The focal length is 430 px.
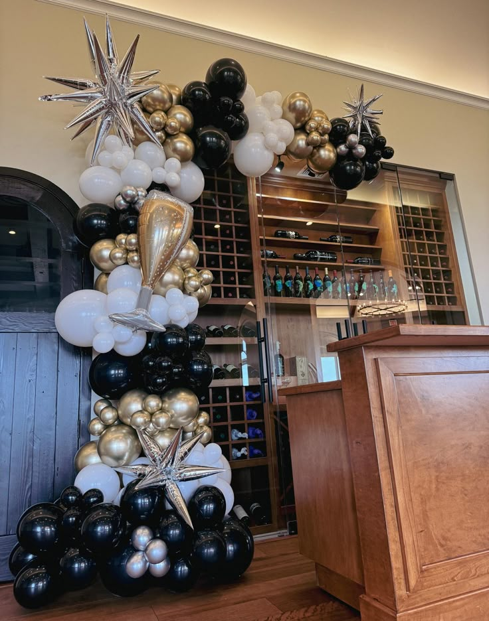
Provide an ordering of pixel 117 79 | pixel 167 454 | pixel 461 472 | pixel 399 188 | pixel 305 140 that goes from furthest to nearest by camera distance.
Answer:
pixel 399 188 > pixel 305 140 > pixel 117 79 > pixel 167 454 > pixel 461 472

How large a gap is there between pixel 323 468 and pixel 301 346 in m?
1.51

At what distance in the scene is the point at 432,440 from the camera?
125 centimetres

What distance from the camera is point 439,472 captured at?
124 cm

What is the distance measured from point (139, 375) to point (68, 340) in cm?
38

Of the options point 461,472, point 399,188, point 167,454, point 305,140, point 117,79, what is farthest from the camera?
point 399,188

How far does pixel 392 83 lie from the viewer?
393 cm

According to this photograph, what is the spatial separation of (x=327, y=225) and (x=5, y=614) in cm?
299

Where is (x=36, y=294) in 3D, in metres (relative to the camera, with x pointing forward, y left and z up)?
(2.35, 1.15, 0.09)

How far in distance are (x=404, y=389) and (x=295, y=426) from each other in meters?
0.59

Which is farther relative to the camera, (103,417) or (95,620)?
(103,417)

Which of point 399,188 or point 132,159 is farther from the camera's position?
point 399,188

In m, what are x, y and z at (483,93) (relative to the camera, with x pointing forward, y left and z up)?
(4.41, -2.46, 2.25)

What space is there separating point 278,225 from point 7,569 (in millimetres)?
2787

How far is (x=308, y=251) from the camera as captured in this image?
3467mm

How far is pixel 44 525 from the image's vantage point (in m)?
1.63

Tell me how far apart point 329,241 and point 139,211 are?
5.95 feet

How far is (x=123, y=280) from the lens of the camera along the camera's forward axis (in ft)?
6.59

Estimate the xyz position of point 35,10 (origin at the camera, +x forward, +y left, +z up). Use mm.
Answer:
(2760, 1350, 1943)

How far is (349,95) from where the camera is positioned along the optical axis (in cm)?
358

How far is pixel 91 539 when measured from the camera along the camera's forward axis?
1547 mm

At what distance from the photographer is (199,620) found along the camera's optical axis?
144 cm

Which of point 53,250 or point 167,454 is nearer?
point 167,454
